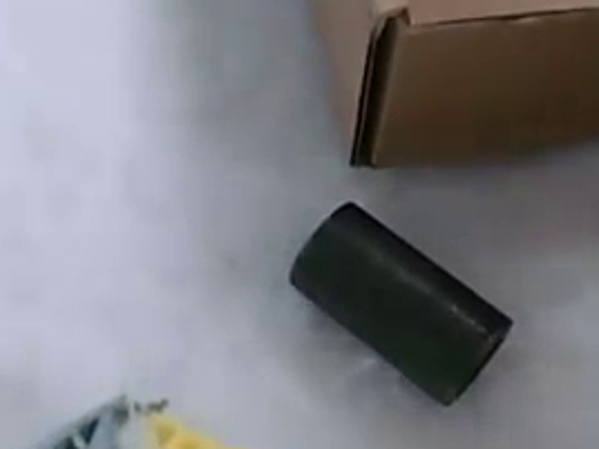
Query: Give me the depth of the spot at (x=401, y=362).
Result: ~7.0 inches
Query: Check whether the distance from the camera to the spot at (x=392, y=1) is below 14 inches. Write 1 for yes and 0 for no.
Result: 1
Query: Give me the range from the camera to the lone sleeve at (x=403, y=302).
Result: ~6.9 inches
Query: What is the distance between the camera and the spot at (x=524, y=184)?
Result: ~8.0 inches
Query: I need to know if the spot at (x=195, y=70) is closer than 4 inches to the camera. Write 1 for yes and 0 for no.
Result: 0
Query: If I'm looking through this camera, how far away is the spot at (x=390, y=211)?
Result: ~7.9 inches
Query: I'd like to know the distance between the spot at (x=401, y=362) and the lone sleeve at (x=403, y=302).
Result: ~0.4 inches
